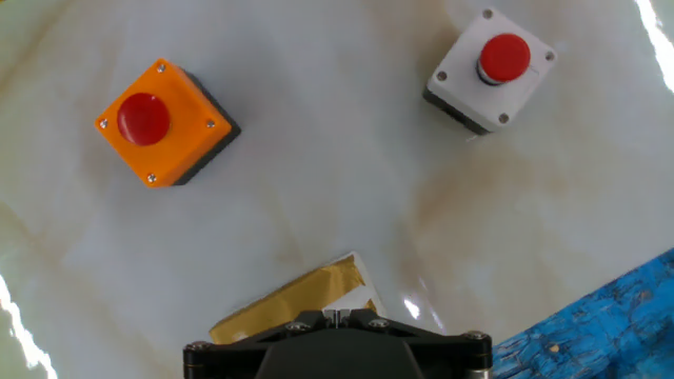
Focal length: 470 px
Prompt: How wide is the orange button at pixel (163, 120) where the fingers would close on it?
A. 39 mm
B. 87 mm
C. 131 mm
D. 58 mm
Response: A

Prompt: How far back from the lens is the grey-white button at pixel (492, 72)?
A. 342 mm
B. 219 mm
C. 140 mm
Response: A

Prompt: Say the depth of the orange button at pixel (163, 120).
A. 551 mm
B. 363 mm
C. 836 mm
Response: B

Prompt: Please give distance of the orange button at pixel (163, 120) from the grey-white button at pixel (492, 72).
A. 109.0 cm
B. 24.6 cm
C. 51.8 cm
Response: B

